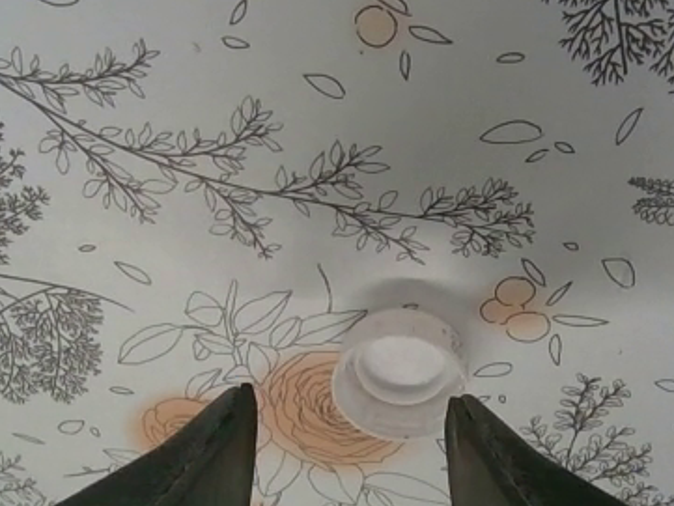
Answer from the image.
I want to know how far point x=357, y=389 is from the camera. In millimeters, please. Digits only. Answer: 166
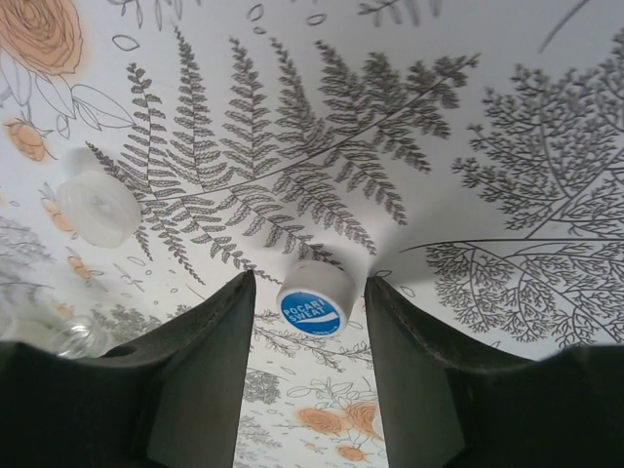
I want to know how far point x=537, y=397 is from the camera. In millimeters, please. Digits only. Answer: 41
